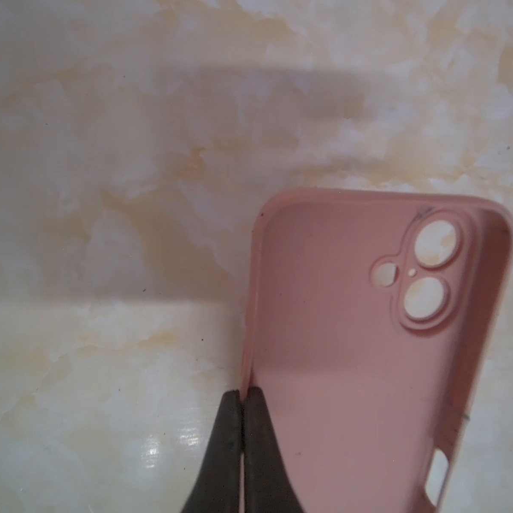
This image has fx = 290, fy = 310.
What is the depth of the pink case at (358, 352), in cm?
10.2
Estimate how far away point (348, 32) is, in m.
0.128
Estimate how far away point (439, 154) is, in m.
0.136
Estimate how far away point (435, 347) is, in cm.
10.3
